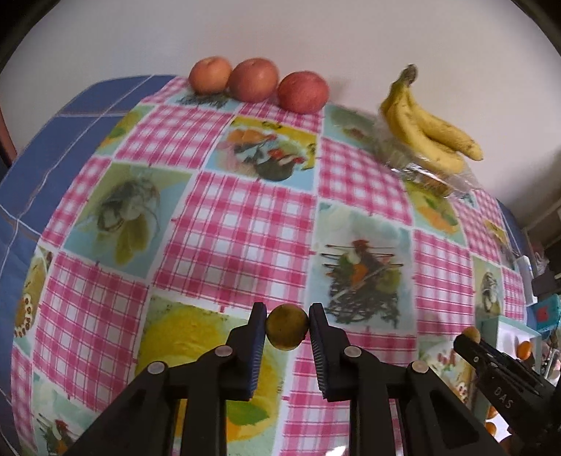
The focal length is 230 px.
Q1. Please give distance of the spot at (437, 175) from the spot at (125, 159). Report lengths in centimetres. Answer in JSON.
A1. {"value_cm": 39.1}

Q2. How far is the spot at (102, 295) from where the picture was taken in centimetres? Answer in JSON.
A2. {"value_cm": 13.4}

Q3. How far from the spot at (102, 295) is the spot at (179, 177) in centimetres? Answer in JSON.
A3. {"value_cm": 13.2}

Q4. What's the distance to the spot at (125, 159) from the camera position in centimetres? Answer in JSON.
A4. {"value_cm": 20.4}

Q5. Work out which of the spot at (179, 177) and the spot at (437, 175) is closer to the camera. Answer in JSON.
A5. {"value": "spot at (179, 177)"}

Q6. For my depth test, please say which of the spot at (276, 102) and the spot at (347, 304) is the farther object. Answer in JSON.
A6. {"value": "spot at (276, 102)"}

